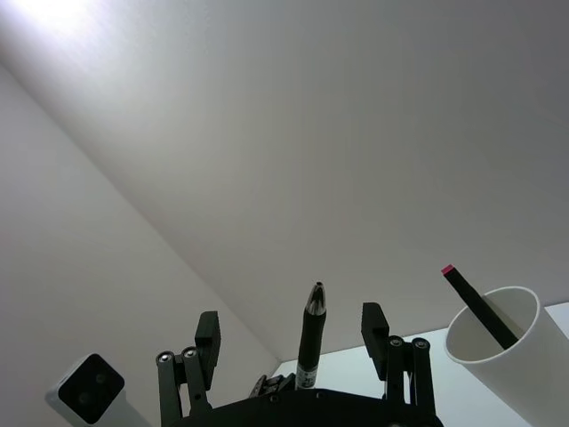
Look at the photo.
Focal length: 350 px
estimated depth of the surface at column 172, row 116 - 62.7cm
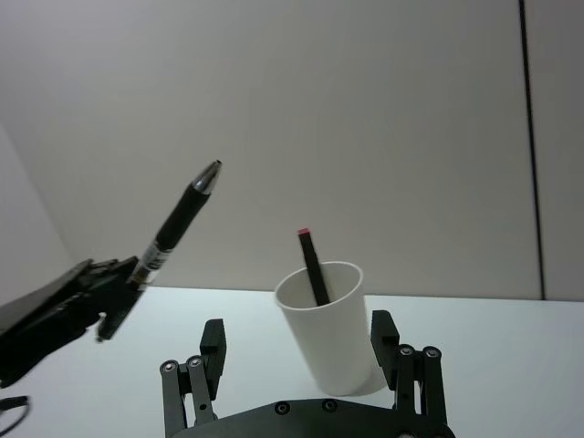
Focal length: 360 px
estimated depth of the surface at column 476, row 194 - 39.4cm
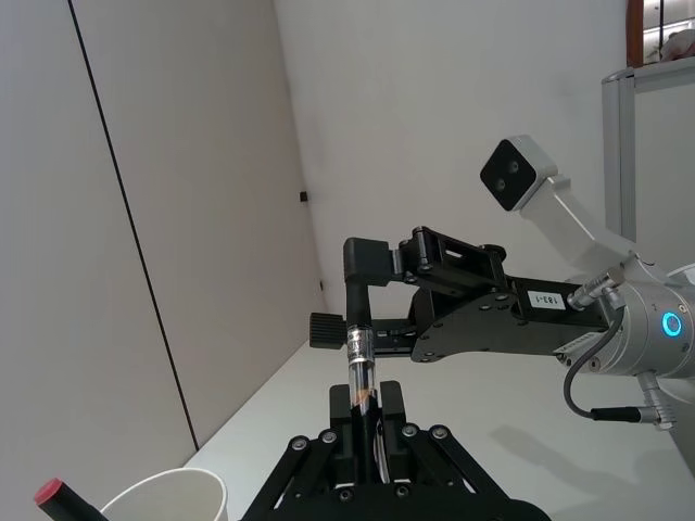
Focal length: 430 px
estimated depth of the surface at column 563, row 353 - 25.6cm
